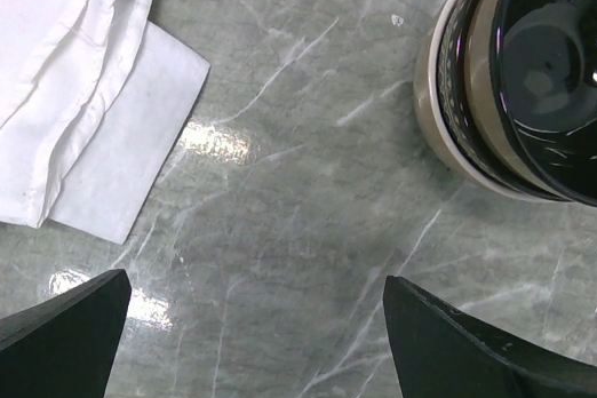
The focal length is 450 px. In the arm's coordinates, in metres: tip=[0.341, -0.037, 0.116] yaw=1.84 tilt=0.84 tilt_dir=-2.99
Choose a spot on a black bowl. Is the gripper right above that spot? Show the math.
Black bowl: pixel (565, 38)
Going straight down, the gripper lands at: (239, 253)
Error right in the image: about 0.134 m
Error up in the image: about 0.099 m
Image right, in the arm's axes = (cos(yaw), sin(yaw)) = (cos(1.84), sin(1.84)) = (-0.266, 0.964)
Image up, in the arm's axes = (-sin(yaw), cos(yaw)) = (-0.964, -0.266)
Move = error right * image right + error up * image up = 0.134 * (-0.266, 0.964) + 0.099 * (-0.964, -0.266) = (-0.131, 0.103) m
New position = tip + move = (0.341, -0.037) + (-0.131, 0.103) = (0.210, 0.066) m
Distance to move = sqrt((-0.131)^2 + 0.103^2) = 0.167 m
Lined up (within 0.02 m)? 0.167 >= 0.02, so no
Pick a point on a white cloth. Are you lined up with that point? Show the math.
White cloth: pixel (108, 184)
Going straight down, the gripper lands at: (239, 253)
Error right in the image: about -0.068 m
Error up in the image: about 0.036 m
Image right, in the arm's axes = (cos(yaw), sin(yaw)) = (cos(1.84), sin(1.84)) = (-0.266, 0.964)
Image up, in the arm's axes = (-sin(yaw), cos(yaw)) = (-0.964, -0.266)
Move = error right * image right + error up * image up = -0.068 * (-0.266, 0.964) + 0.036 * (-0.964, -0.266) = (-0.017, -0.075) m
New position = tip + move = (0.341, -0.037) + (-0.017, -0.075) = (0.324, -0.112) m
Distance to move = sqrt((-0.017)^2 + (-0.075)^2) = 0.077 m
Lined up (within 0.02 m)? 0.077 >= 0.02, so no
